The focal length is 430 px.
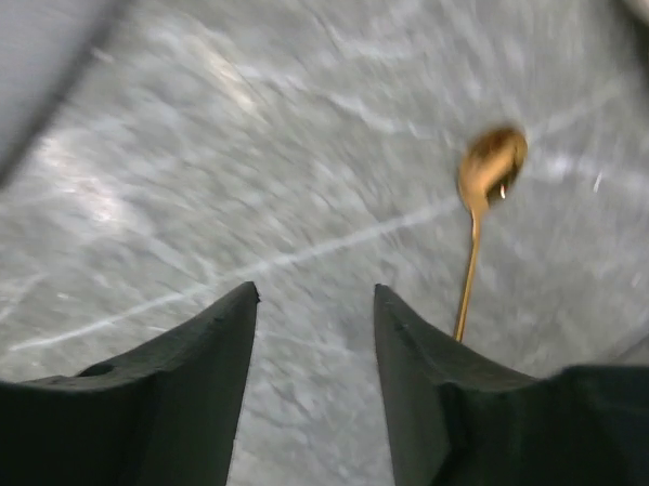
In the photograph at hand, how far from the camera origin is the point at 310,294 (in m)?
0.26

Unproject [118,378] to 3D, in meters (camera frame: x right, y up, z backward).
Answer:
(-0.034, -0.022, -0.070)

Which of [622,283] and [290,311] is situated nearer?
[290,311]

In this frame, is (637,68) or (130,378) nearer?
(130,378)

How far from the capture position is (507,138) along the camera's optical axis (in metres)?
0.24

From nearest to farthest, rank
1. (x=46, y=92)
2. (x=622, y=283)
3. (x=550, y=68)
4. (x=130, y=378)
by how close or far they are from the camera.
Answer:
(x=130, y=378) < (x=46, y=92) < (x=550, y=68) < (x=622, y=283)

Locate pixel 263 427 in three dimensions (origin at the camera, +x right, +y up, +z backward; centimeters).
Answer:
(-3.9, -11.7, -27.0)

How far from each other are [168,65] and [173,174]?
0.06 meters

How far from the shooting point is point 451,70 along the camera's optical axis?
0.844 feet

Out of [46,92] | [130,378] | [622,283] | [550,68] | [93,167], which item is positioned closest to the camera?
[130,378]

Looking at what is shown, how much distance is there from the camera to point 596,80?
27.1 centimetres

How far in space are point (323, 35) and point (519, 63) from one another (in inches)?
4.88

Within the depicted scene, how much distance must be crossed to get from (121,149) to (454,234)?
205mm

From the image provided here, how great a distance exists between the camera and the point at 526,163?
0.890ft

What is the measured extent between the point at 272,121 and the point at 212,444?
191mm

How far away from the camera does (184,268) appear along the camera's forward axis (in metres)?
0.25

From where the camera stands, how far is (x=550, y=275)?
0.932 feet

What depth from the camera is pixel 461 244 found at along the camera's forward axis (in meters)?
0.27

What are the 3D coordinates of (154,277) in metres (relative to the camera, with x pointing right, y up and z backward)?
(-0.100, -0.020, -0.250)

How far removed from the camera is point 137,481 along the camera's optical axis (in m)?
0.07

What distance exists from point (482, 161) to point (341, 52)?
0.10 m

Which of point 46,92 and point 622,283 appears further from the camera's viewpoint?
point 622,283
